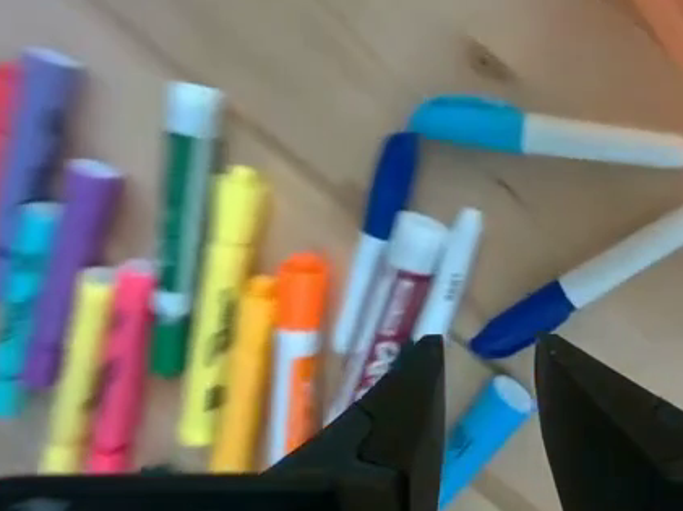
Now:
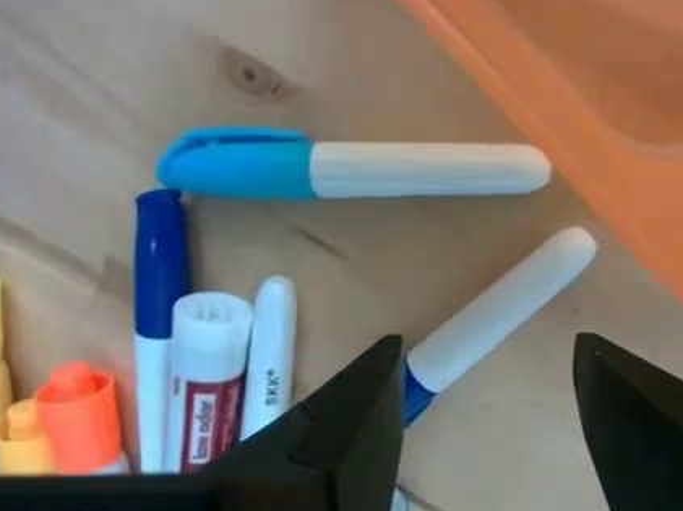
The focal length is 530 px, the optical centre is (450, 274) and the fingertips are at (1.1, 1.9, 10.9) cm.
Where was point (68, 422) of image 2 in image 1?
[296, 290]
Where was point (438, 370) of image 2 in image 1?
[581, 291]
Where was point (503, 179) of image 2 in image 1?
[660, 157]
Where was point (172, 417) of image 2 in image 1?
[377, 296]
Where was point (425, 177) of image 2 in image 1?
[604, 147]
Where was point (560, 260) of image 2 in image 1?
out of view
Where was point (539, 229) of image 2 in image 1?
[678, 196]
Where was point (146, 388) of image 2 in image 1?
[358, 273]
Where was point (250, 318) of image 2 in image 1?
[445, 235]
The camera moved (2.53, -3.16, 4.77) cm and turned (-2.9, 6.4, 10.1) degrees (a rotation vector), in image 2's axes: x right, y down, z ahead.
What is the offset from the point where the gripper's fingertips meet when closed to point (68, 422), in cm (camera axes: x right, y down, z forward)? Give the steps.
Match in image 1: (296, 290)
Lens distortion: small
Without the rotation = (296, 290) rotated by (2.9, -6.4, -10.1) degrees = (233, 297)
Shift in x = 233 - 68 = 165 px
Pixels from centre = 233 - 450 = -217 px
Depth = (focal length * move right - pixels from centre * move ahead) / shift = (530 * 2.53 - (-217) * 4.77) / 165 = (1340.9 - (-1035.09)) / 165 = 2375.99 / 165 = 14.4 cm
Right of the camera = (x - centre x) * depth / focal length = (68 - 450) * 14.4 / 530 = -10.4 cm
Down from the camera = (y - centre y) * depth / focal length = (422 - 274) * 14.4 / 530 = 4.0 cm
Offset = (right, down, depth) - fingertips = (-10.4, 4.0, 14.4) - (1.1, 1.9, 10.9) = (-11.5, 2.1, 3.5) cm
Would the fingertips close on that exact spot? no
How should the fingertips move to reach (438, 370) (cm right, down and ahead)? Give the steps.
Match in image 1: (581, 291)
Lens distortion: small
Without the rotation = (581, 291) rotated by (2.9, -6.4, -10.1) degrees = (519, 247)
Shift in y = 247 - 370 = -123 px
Pixels from centre = 247 - 274 = -27 px
Depth = (focal length * move down - pixels from centre * move ahead) / shift = (530 * (-3.16) - (-27) * 4.77) / (-123) = (-1674.8 - (-128.79)) / (-123) = -1546.01 / (-123) = 12.6 cm
Right of the camera = (x - centre x) * depth / focal length = (438 - 450) * 12.6 / 530 = -0.3 cm
Down from the camera = (y - centre y) * depth / focal length = (370 - 274) * 12.6 / 530 = 2.3 cm
Offset = (right, down, depth) - fingertips = (-0.3, 2.3, 12.6) - (1.1, 1.9, 10.9) = (-1.4, 0.4, 1.7) cm
Would the fingertips close on that exact spot? maybe
